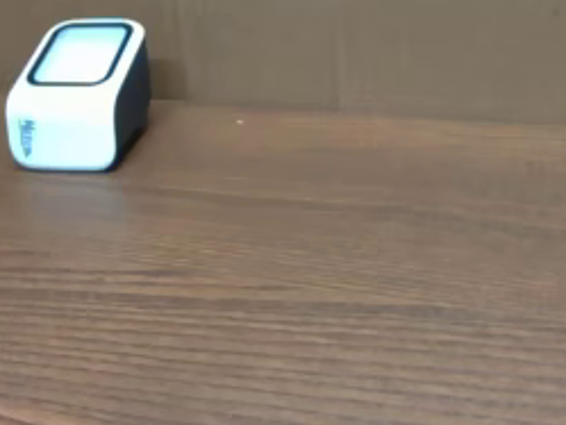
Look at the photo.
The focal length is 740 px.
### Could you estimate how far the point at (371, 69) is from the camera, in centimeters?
62.9 centimeters.

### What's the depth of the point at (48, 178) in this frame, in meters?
0.574 meters.

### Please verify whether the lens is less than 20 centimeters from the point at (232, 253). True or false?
False.

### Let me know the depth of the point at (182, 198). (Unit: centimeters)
53.6 centimeters.

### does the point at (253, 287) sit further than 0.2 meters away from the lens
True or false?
True.

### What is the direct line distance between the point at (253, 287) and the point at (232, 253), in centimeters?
3.9 centimeters.

